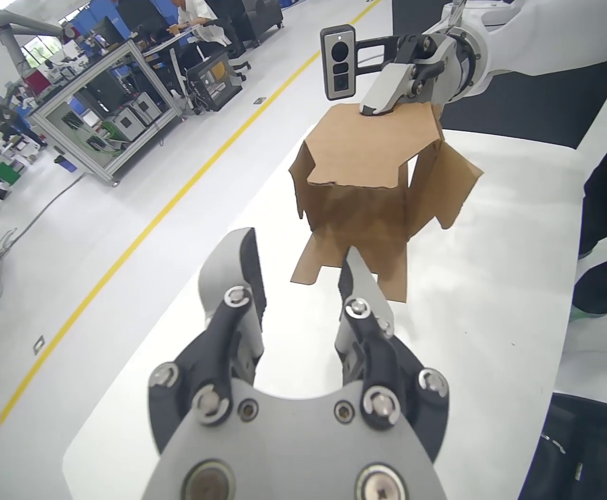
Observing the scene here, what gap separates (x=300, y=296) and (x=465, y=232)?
294 mm

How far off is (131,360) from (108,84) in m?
3.639

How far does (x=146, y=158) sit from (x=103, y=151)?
1.325 ft

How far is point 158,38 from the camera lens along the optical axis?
6.980 feet

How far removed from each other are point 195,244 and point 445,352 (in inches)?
61.01

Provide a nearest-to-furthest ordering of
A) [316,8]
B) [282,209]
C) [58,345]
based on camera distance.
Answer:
[282,209] < [58,345] < [316,8]

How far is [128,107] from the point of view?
7.377 feet

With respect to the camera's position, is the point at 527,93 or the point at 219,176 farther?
the point at 219,176

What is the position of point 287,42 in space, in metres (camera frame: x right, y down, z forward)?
(-0.121, -2.996, 3.072)

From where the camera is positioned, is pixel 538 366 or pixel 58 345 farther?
pixel 58 345

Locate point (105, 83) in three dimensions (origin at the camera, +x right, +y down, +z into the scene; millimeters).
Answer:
(-2294, -2029, 2493)

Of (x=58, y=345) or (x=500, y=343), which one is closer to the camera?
(x=500, y=343)

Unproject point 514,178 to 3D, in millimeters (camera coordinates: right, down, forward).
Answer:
(385, -131, 374)

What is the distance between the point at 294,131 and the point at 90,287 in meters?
2.048

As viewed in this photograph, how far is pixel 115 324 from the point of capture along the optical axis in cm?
143.1

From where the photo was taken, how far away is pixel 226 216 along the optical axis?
1.585 m

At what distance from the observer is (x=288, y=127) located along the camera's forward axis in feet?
6.255

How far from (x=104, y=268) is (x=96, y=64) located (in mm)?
1949

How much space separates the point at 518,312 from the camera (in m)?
0.282

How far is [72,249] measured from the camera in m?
2.059

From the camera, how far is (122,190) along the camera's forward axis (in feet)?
7.505

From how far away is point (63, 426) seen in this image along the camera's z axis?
1.191 m

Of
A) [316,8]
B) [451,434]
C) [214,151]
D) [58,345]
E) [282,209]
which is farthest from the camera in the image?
[316,8]
